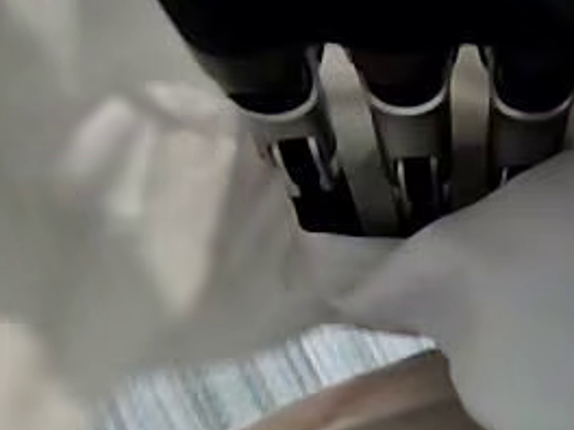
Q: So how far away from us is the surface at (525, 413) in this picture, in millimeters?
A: Around 116 millimeters
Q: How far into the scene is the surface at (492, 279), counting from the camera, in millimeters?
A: Around 123 millimeters
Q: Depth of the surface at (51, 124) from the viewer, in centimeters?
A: Around 18.5 centimeters
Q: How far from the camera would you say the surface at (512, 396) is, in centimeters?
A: Around 11.8 centimeters
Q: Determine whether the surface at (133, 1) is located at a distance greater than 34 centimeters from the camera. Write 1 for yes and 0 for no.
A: 0
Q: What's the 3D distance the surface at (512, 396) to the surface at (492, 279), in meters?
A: Around 0.023 meters
